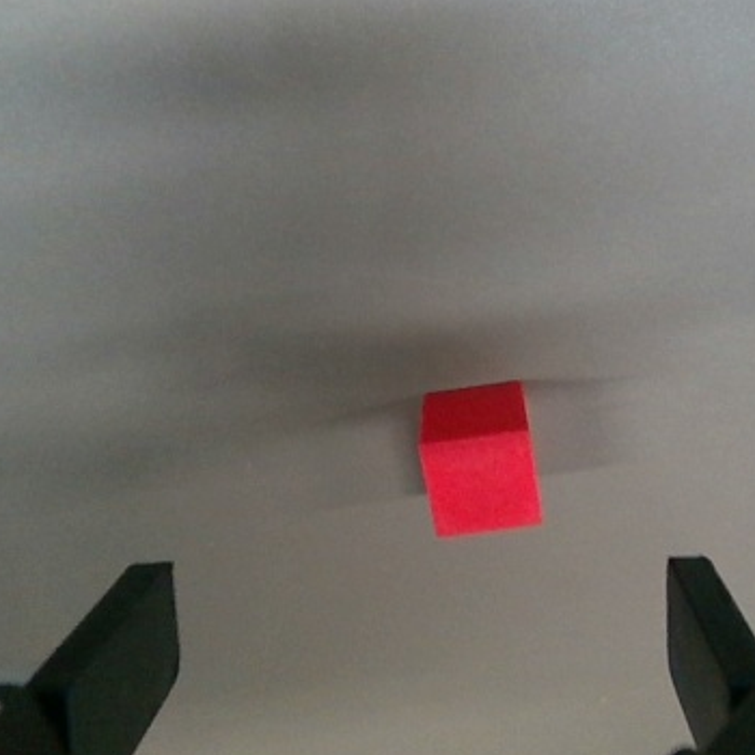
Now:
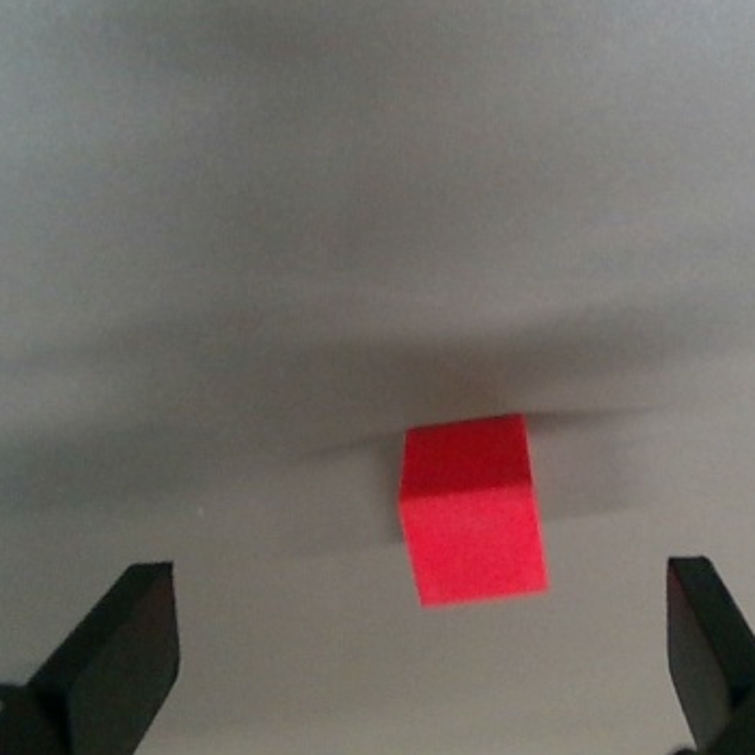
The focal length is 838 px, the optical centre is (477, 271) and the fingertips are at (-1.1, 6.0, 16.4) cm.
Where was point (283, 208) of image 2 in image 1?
[314, 215]
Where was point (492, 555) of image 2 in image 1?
[497, 490]
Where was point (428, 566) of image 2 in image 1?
[442, 500]
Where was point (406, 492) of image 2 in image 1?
[424, 441]
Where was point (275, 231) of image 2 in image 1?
[307, 234]
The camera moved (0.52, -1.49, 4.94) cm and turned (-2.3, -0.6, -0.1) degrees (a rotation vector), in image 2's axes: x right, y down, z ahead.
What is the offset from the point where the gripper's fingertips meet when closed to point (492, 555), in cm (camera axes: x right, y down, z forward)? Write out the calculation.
Same point in image 1: (497, 490)
Lens distortion: small
With the camera's turn undone = (497, 490) rotated by (2.3, 0.6, 0.1) degrees = (505, 455)
Parallax in y = 455 - 555 = -100 px
Pixels from centre = 455 - 271 = 184 px
Depth = (focal length * move down - pixels from centre * move ahead) / parallax = (838 * (-1.49) - 184 * 4.94) / (-100) = (-1248.62 - 908.96) / (-100) = -2157.58 / (-100) = 21.6 cm
Right of the camera = (x - centre x) * depth / focal length = (492 - 477) * 21.6 / 838 = 0.4 cm
Down from the camera = (y - centre y) * depth / focal length = (555 - 271) * 21.6 / 838 = 7.3 cm
From the fingertips = (right, down, depth) - fingertips = (0.4, 7.3, 21.6) - (-1.1, 6.0, 16.4) = (1.5, 1.3, 5.2) cm
Between the fingers? no
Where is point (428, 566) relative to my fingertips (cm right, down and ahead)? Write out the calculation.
Same point in image 1: (442, 500)
Lens distortion: small
With the camera's turn undone = (442, 500) rotated by (2.3, 0.6, 0.1) degrees = (451, 464)
Parallax in y = 464 - 566 = -102 px
Pixels from centre = 464 - 271 = 193 px
Depth = (focal length * move down - pixels from centre * move ahead) / parallax = (838 * (-1.49) - 193 * 4.94) / (-102) = (-1248.62 - 953.42) / (-102) = -2202.04 / (-102) = 21.6 cm
Right of the camera = (x - centre x) * depth / focal length = (428 - 477) * 21.6 / 838 = -1.3 cm
Down from the camera = (y - centre y) * depth / focal length = (566 - 271) * 21.6 / 838 = 7.6 cm
From the fingertips = (right, down, depth) - fingertips = (-1.3, 7.6, 21.6) - (-1.1, 6.0, 16.4) = (-0.2, 1.6, 5.2) cm
Between the fingers? no
